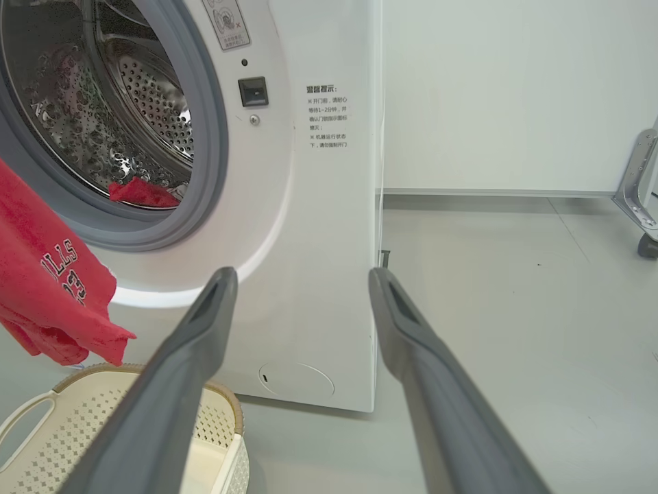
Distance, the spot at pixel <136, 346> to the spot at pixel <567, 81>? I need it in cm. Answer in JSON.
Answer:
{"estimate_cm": 95.2}
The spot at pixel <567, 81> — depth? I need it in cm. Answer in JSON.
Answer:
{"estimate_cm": 74.7}
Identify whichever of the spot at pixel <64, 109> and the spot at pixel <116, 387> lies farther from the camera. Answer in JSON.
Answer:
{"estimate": "spot at pixel <64, 109>"}
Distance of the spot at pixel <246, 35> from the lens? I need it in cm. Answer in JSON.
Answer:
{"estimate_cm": 24.7}
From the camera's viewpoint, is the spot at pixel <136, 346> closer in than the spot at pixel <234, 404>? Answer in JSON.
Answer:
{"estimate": false}
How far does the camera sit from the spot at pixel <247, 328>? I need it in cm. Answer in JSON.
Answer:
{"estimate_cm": 40.7}
